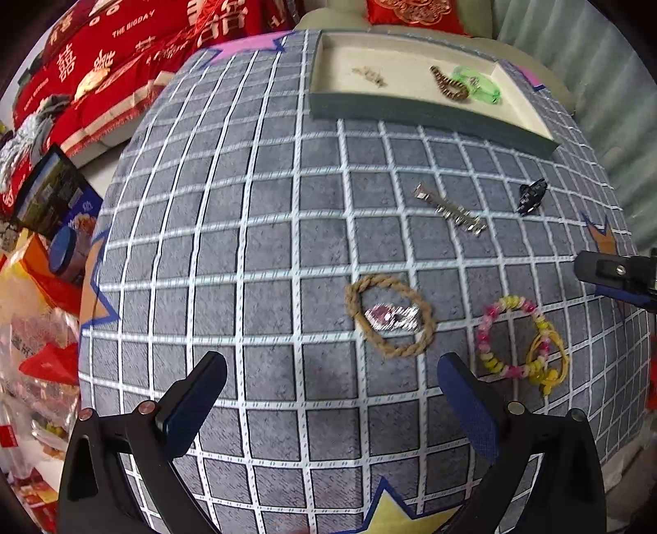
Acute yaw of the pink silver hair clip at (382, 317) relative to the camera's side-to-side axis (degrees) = 2
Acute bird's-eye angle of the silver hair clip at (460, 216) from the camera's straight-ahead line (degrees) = 57
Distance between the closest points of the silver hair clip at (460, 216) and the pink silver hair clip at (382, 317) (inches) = 3
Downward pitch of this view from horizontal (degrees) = 72
